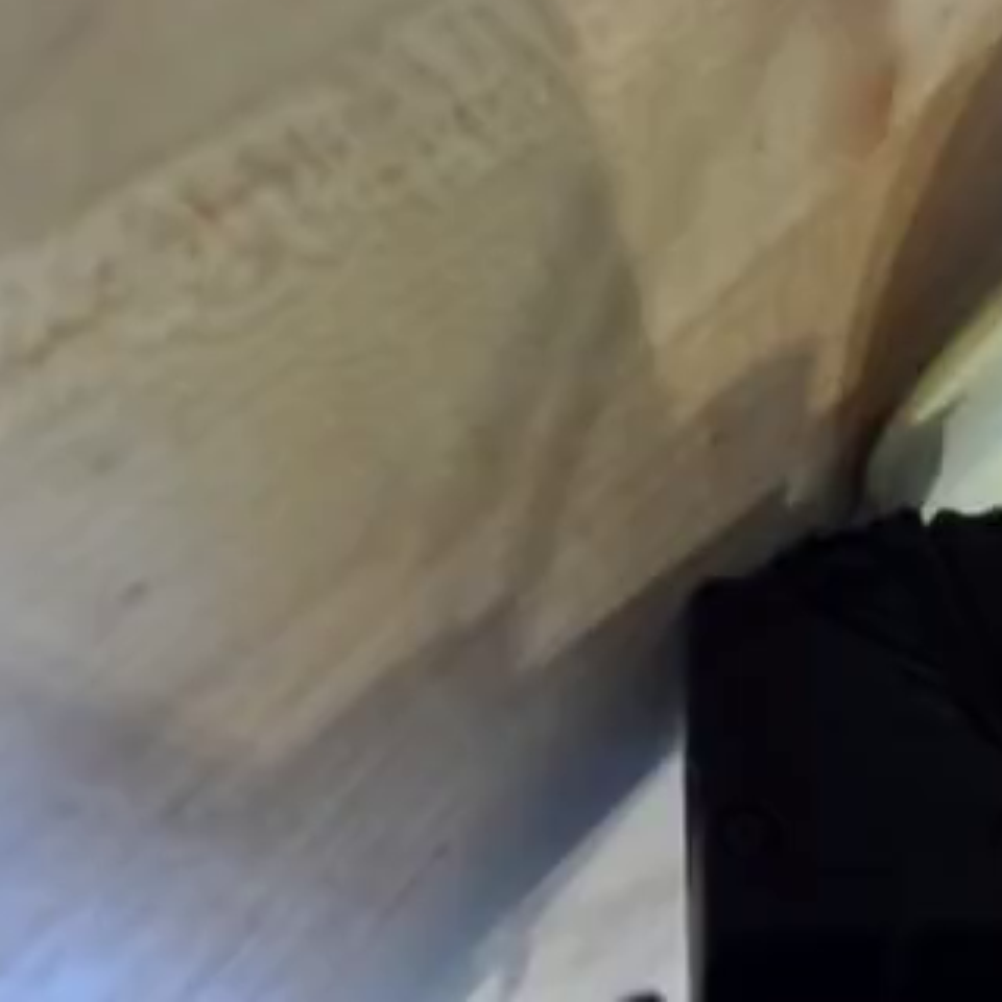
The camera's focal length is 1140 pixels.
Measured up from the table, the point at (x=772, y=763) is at 3 cm.
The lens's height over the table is 6 cm.
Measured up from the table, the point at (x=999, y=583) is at 3 cm.
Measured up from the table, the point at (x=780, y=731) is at 3 cm.
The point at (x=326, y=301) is 0 cm above the table.
